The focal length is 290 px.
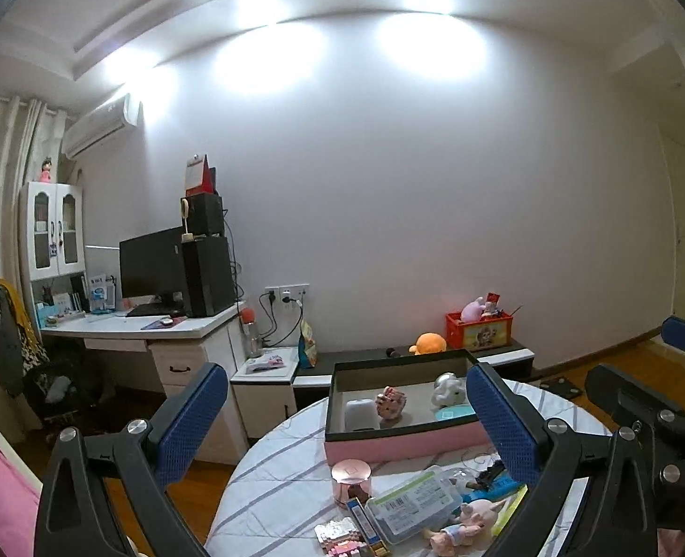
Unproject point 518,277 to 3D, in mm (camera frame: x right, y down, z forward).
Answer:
(1026, -8, 1471)

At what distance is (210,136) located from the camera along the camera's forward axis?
1434 millimetres

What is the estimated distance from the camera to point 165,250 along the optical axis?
1359 millimetres

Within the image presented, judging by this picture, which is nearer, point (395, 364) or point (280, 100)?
point (395, 364)

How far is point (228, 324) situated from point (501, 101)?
2016 mm

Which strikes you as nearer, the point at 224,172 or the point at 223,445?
the point at 223,445

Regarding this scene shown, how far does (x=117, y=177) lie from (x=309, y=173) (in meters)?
1.418

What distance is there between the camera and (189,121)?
1.426m

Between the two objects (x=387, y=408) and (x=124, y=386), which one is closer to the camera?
(x=387, y=408)

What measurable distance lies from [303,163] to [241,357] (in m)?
1.056

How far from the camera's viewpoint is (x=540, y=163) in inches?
54.34

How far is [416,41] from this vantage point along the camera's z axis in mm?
1309

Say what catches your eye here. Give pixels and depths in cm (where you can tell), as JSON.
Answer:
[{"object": "pink block toy", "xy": [339, 540]}, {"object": "round table", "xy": [276, 497], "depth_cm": 27.2}]

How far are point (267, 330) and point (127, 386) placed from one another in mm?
1465

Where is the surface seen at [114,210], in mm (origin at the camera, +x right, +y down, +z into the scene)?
(-1593, -480, 1519)

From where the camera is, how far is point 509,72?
1.303 metres

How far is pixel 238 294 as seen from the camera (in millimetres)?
1536

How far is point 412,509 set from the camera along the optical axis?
0.205m
